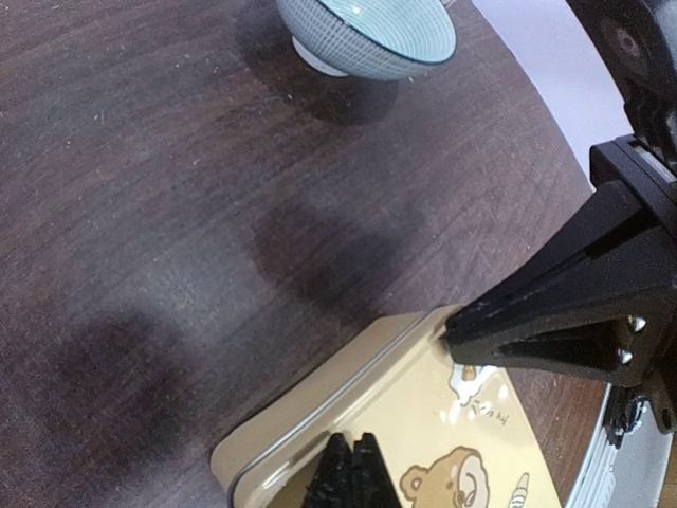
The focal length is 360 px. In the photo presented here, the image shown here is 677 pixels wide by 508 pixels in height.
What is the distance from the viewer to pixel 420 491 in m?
0.107

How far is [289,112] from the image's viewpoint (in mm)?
173

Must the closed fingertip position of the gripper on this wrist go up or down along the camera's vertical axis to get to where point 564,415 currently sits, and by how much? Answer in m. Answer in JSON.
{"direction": "down", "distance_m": 0.080}

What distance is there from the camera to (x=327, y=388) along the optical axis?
120mm

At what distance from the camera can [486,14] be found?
35.9 cm

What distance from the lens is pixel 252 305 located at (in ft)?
0.470

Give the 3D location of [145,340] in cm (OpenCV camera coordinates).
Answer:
(-7.6, 2.8, 11.8)

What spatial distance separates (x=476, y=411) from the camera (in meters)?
0.128

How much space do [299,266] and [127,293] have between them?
0.247ft

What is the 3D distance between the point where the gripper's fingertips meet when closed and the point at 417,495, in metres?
0.039

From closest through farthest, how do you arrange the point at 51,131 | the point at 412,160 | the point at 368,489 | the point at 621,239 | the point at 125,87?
the point at 368,489, the point at 621,239, the point at 51,131, the point at 125,87, the point at 412,160

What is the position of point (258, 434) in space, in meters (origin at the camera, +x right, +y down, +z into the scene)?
(-0.031, 0.059, 0.111)

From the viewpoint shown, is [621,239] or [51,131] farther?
[51,131]

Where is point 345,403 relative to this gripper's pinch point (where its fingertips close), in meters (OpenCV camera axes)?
(-0.002, -0.010, 0.011)

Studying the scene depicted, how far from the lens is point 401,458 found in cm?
10.7

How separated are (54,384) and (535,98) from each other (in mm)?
497

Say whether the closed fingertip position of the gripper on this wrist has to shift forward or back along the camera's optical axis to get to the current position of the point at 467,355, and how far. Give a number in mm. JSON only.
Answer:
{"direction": "forward", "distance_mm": 23}

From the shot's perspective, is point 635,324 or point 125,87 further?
point 125,87

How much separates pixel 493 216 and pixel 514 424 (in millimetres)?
157

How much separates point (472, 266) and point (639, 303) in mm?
150

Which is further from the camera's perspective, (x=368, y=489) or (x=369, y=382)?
(x=369, y=382)

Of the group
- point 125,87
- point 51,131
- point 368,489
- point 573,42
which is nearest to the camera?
point 368,489

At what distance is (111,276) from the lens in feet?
0.379

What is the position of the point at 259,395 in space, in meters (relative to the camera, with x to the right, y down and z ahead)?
(-0.036, 0.053, 0.136)

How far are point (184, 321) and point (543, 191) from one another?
0.324m

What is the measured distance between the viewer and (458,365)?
127 mm

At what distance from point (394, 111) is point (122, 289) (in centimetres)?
18.6
